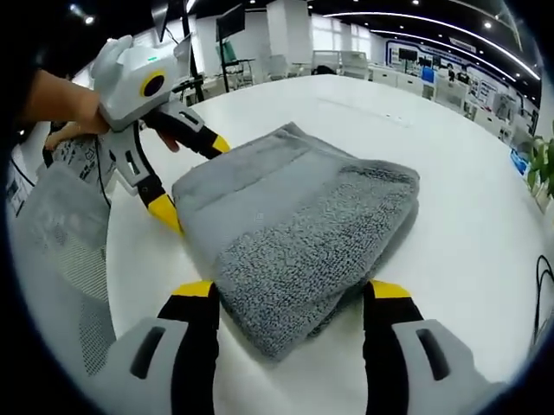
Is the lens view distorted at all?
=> Yes, it has a curved fisheye look with dark corners.
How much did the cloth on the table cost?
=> Can't tell from the photo.
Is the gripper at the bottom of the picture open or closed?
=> It is open, with its two fingers apart.
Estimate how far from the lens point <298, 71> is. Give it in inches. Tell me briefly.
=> 116.5in from the camera.
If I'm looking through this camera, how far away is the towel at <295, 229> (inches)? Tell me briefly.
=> That's 4.7in.
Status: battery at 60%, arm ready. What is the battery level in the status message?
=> 60%
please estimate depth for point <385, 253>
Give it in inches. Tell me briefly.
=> Close to 5.2in.
